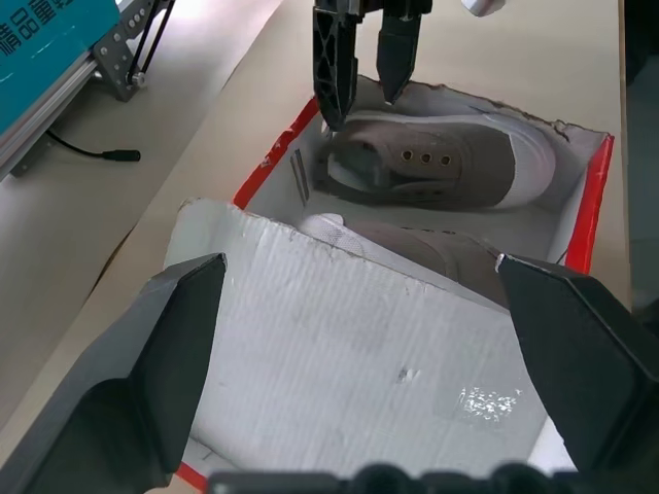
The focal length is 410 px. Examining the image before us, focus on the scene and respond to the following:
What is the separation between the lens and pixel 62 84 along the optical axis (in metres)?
0.35

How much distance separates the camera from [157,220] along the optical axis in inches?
13.44

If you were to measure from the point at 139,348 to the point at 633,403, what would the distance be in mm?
77

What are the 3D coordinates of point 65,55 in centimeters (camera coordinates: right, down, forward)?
(-22.5, -16.8, 34.3)

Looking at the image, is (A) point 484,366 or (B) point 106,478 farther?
(A) point 484,366

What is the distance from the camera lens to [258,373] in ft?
0.73

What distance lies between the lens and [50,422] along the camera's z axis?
6.0cm

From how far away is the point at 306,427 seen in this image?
21.4 cm

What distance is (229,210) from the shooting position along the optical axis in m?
0.23

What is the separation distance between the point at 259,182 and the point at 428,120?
12.5cm

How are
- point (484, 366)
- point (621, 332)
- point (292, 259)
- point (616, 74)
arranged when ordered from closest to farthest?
point (621, 332)
point (484, 366)
point (292, 259)
point (616, 74)

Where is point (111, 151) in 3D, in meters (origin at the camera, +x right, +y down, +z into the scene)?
(-0.203, -0.093, 0.378)

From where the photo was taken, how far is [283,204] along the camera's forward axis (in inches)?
11.54

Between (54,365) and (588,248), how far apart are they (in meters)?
0.35

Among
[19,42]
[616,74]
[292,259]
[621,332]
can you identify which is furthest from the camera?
[616,74]

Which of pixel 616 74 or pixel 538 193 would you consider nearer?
pixel 538 193

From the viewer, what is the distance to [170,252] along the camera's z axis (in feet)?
0.74

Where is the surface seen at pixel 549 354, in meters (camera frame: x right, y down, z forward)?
(0.044, 0.021, 0.080)

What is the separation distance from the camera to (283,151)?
268 mm

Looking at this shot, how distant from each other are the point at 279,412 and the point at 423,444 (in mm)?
77

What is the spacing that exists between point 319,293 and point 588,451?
6.09 inches

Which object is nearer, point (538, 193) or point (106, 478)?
point (106, 478)

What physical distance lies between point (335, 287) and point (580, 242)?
136 mm
